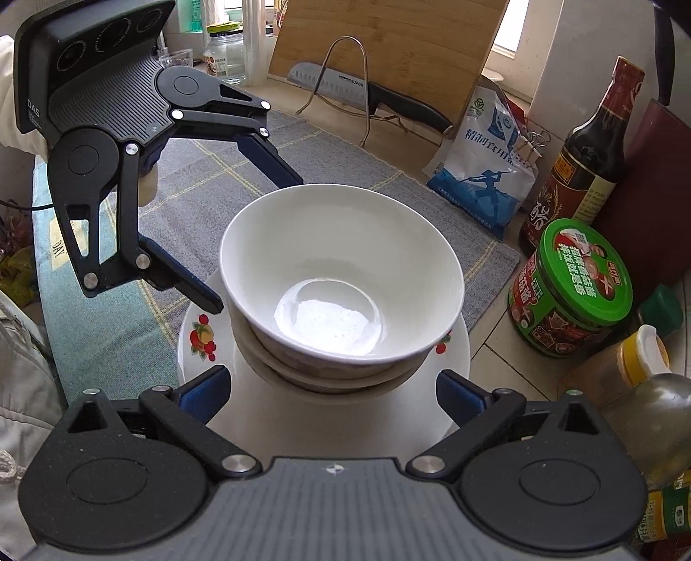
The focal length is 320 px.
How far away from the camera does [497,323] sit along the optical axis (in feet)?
0.850

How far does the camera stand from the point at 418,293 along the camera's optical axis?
0.449 feet

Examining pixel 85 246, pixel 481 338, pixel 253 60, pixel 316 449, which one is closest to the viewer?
pixel 316 449

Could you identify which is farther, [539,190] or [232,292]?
[539,190]

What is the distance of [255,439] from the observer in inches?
7.37

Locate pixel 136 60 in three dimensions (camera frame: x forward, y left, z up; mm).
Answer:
(132, 124, 148)

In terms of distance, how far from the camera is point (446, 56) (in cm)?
30.0

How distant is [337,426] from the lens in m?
0.197

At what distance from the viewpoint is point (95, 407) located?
0.069 meters

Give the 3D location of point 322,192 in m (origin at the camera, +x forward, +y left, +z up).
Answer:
(0.157, 0.006, 0.052)

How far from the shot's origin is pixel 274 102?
506mm

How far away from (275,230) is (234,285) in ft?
0.136

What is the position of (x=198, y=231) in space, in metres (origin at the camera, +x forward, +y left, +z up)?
(0.303, 0.138, 0.066)

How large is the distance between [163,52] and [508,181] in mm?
976

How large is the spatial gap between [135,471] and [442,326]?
0.349 ft

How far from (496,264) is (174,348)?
1.007 feet

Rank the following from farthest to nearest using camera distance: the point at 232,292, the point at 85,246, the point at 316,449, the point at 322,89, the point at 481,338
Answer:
the point at 322,89 > the point at 85,246 > the point at 481,338 > the point at 316,449 > the point at 232,292

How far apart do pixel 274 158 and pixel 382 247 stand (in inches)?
4.09

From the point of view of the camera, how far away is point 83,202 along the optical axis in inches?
4.50

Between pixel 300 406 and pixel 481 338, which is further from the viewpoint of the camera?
pixel 481 338

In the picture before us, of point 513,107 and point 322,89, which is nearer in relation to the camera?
point 513,107

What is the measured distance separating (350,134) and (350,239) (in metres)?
0.349

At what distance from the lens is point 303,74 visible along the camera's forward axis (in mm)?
426
